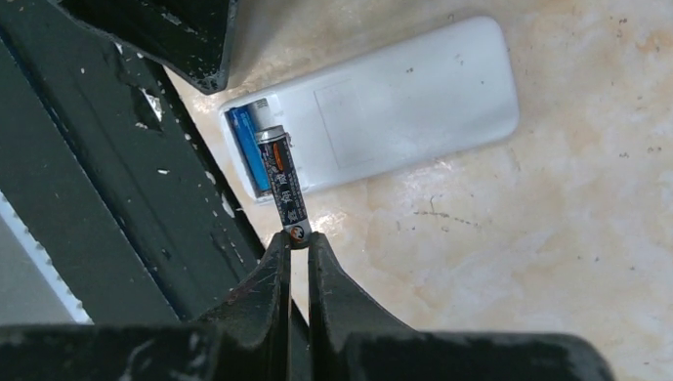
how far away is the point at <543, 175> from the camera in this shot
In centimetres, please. 21.0 centimetres
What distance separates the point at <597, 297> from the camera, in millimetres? 229 millimetres
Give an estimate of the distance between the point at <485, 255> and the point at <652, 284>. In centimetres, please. 8.6 centimetres
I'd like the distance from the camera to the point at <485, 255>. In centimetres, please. 22.6 centimetres
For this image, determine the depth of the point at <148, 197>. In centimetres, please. 22.7 centimetres
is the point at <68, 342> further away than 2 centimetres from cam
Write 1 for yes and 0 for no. 1
